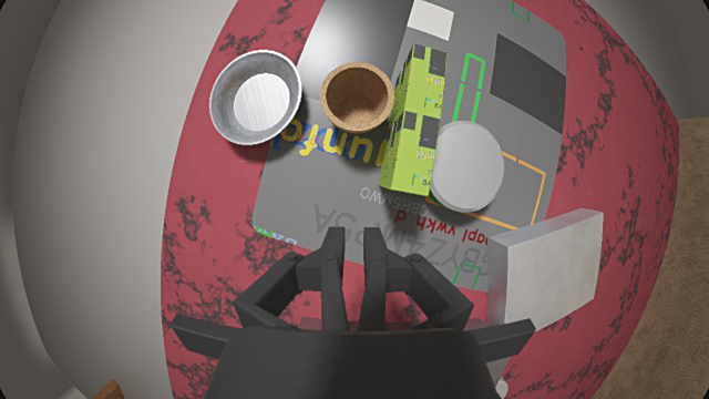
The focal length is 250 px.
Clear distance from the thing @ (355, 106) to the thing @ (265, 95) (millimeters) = 23
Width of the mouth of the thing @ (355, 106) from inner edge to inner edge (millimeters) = 50
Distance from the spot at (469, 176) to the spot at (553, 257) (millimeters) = 143
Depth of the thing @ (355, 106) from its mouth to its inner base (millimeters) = 46
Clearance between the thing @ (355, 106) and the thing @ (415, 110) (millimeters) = 5
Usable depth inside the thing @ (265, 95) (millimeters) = 23
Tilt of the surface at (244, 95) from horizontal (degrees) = 0
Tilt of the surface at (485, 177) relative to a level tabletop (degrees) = 0
